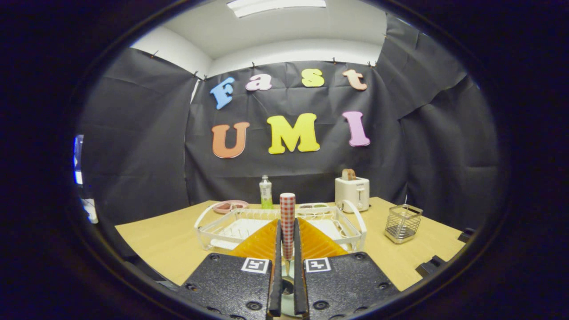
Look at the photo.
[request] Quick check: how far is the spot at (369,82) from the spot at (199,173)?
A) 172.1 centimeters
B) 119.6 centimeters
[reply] A
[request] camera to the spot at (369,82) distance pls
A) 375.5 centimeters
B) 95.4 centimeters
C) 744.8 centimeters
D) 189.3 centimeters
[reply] B
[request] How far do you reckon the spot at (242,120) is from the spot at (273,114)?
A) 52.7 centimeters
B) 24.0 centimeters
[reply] B
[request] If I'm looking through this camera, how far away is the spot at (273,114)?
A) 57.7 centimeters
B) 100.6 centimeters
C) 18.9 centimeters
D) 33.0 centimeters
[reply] B
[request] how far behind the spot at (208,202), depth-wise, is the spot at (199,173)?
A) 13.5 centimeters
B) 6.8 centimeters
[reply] A
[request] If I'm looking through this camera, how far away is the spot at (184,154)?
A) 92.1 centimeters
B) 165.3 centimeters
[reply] A
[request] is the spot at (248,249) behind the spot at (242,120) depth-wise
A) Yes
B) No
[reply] B
